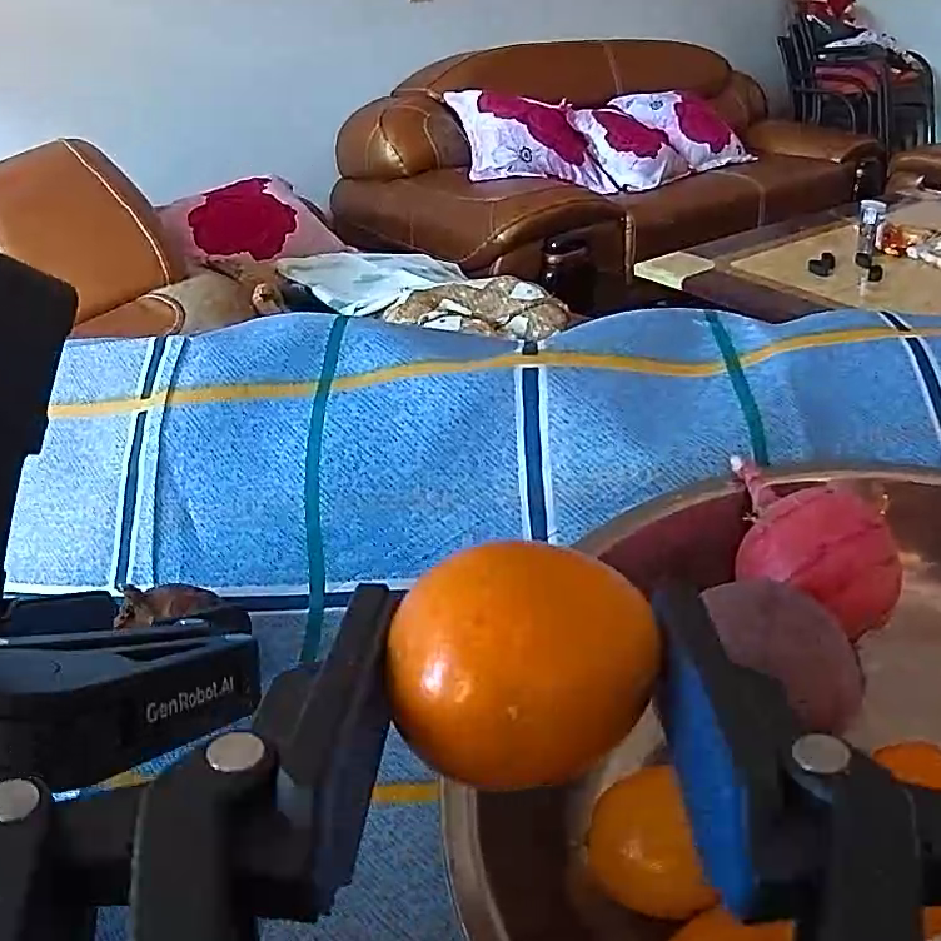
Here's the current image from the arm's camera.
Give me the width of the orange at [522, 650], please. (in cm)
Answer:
3.6 cm
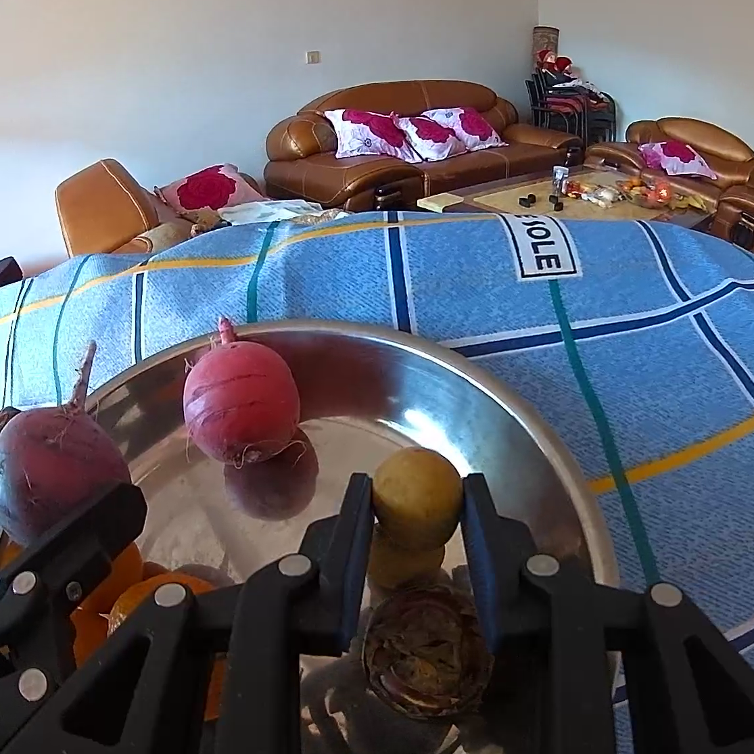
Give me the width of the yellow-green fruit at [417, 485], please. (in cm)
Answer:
2.4 cm
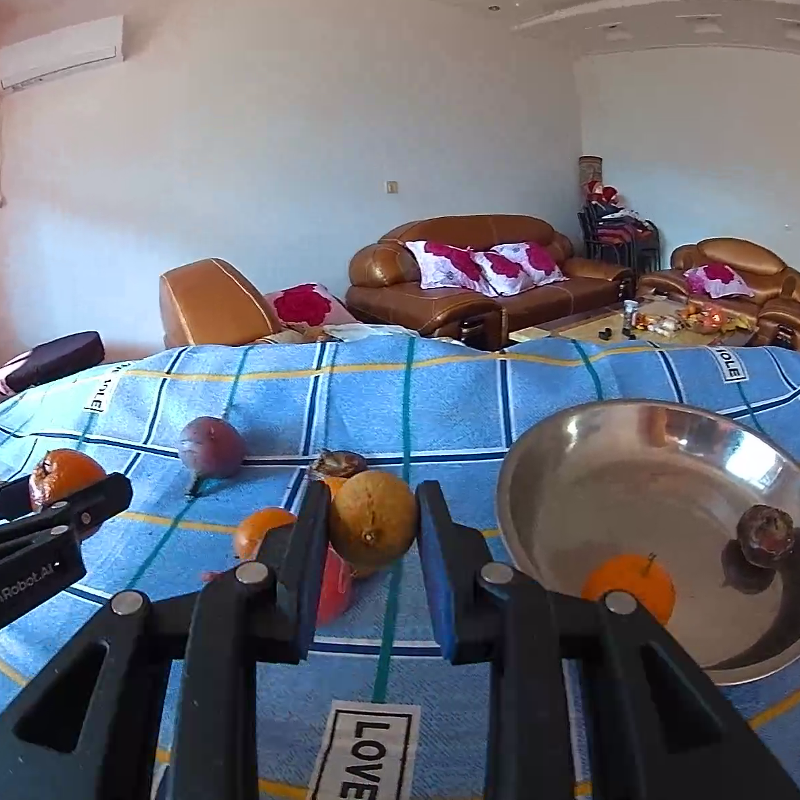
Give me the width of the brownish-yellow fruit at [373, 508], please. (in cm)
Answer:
2.7 cm
